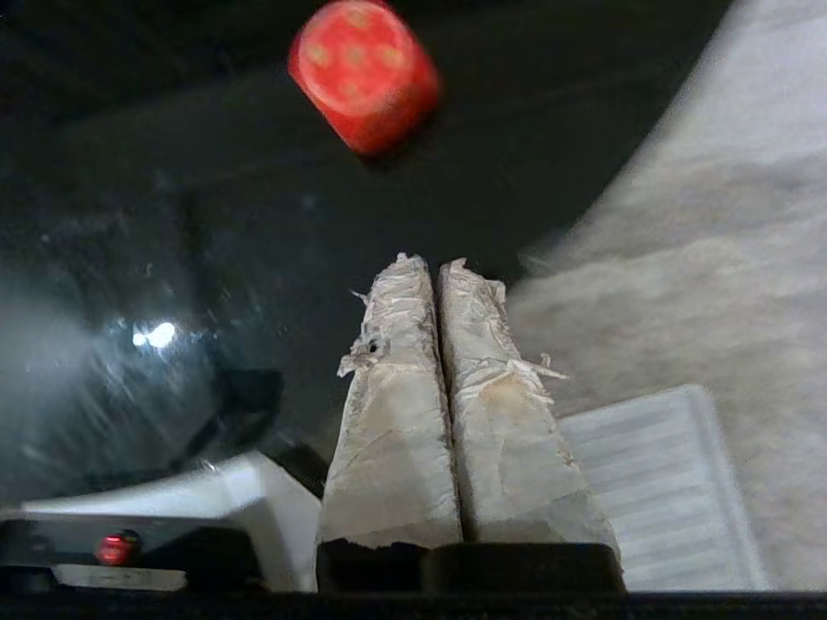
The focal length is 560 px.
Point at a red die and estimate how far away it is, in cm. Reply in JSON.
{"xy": [361, 63], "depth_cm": 24.5}
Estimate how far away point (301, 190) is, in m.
0.299
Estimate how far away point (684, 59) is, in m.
0.265
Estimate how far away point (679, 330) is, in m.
0.657
